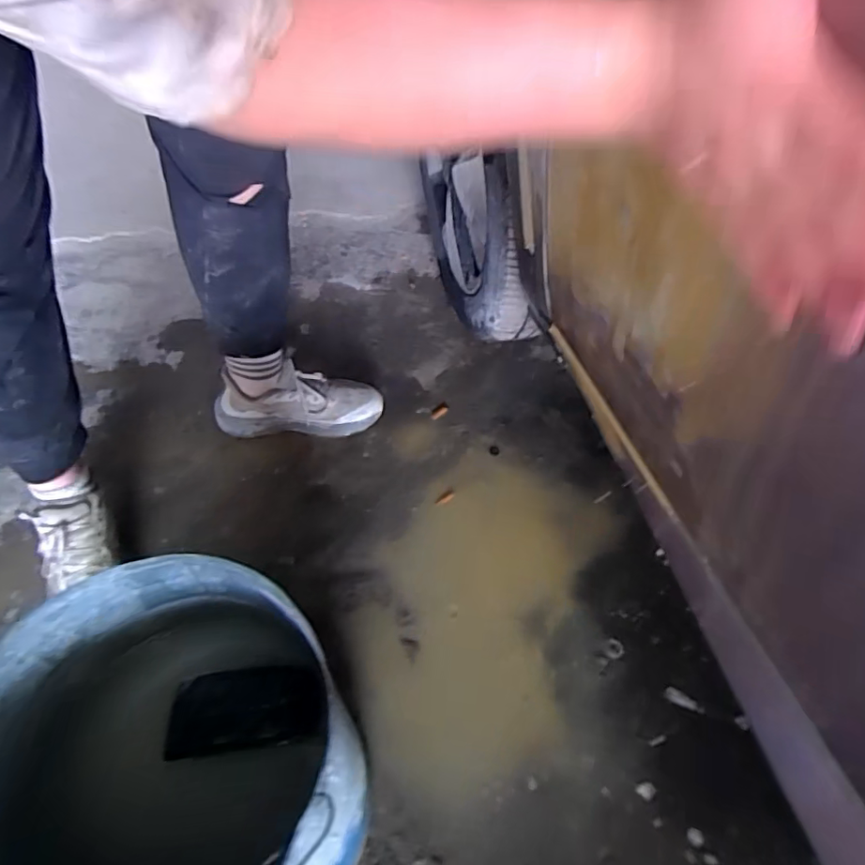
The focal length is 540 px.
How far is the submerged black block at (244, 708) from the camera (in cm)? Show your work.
Edges: (168, 720), (324, 700)
Actual span ≈ 14.6 cm
Span in the image = √((324 - 168)² + (720 - 700)²) = 157 px
Distance from the camera = focal length × actual span / span in the image = 540 × 14.6 / 157 = 50.2 cm
